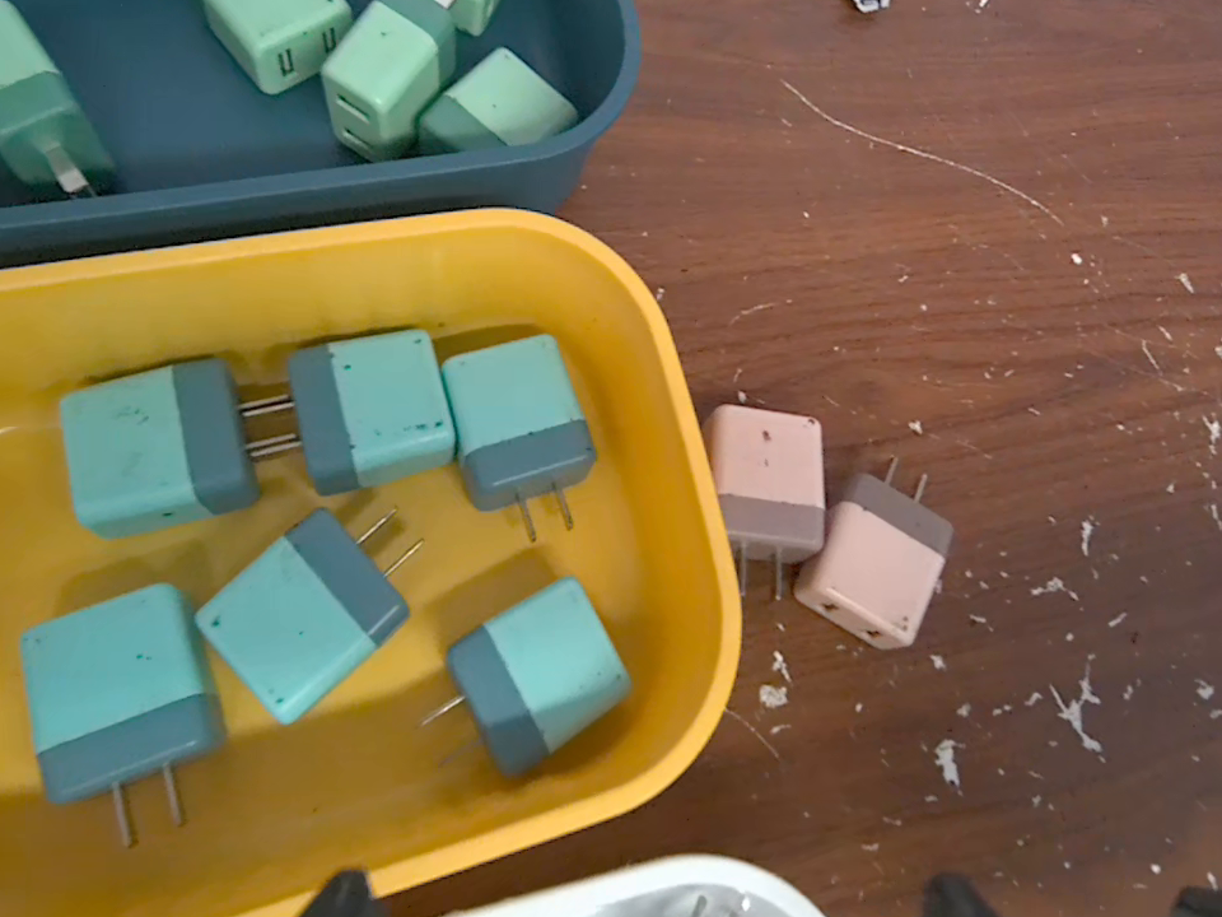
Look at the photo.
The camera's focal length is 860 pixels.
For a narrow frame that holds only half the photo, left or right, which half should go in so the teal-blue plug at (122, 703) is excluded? right
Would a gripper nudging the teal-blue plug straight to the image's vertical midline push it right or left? right
